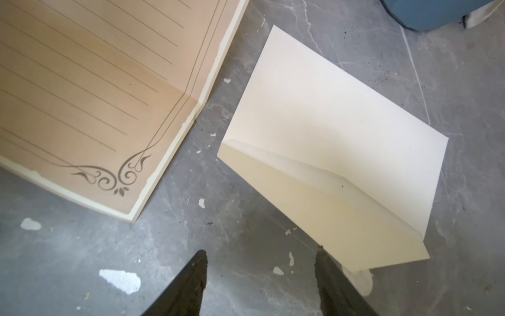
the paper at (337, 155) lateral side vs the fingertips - Right.
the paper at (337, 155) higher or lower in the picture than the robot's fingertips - Higher.
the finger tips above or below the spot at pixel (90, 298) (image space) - Above.
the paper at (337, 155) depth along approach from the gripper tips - 9.0 cm.
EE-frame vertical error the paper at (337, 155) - 1.6 cm up.
